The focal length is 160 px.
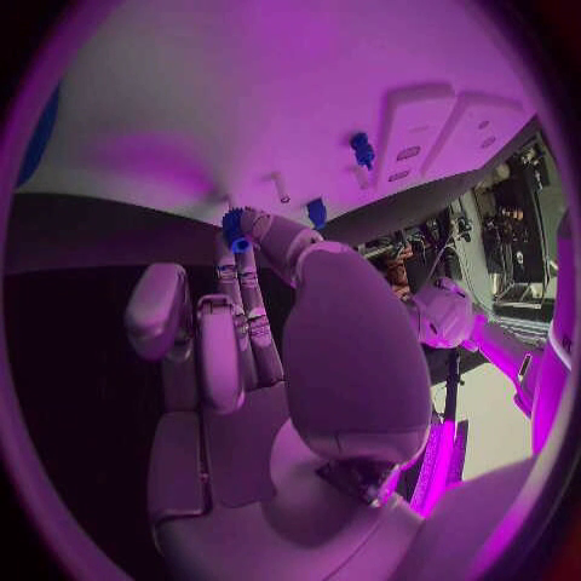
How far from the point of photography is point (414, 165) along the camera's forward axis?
12.0 cm

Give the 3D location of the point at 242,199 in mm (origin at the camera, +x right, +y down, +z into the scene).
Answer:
(-38, -63, 129)

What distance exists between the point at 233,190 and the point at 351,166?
10.5 centimetres

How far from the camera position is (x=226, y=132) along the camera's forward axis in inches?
2.66

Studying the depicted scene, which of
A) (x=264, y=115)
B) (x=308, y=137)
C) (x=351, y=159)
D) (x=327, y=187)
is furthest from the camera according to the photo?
(x=327, y=187)

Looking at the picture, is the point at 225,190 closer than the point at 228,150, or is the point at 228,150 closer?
the point at 228,150

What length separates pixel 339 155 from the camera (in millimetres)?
109

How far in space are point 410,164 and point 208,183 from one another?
0.185m

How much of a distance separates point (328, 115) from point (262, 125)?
0.130ft

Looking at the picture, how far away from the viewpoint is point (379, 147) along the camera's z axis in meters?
0.100

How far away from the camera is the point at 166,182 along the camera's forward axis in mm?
78

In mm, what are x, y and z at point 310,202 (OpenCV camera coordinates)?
(27, -79, 173)

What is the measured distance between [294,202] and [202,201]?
9.4 centimetres

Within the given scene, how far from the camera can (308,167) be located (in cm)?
11.7

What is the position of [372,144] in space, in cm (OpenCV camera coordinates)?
(6.8, -9.3, 10.0)

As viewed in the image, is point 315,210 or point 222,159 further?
point 315,210

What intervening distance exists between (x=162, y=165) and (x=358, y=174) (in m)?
0.153

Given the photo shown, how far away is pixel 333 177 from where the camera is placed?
137mm

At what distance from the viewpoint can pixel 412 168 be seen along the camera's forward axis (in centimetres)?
12.7

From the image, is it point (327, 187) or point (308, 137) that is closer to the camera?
point (308, 137)

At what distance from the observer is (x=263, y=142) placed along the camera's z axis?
3.24 inches

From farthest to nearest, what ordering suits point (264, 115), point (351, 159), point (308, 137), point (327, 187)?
point (327, 187)
point (351, 159)
point (308, 137)
point (264, 115)

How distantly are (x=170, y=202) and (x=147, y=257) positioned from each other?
0.349 feet
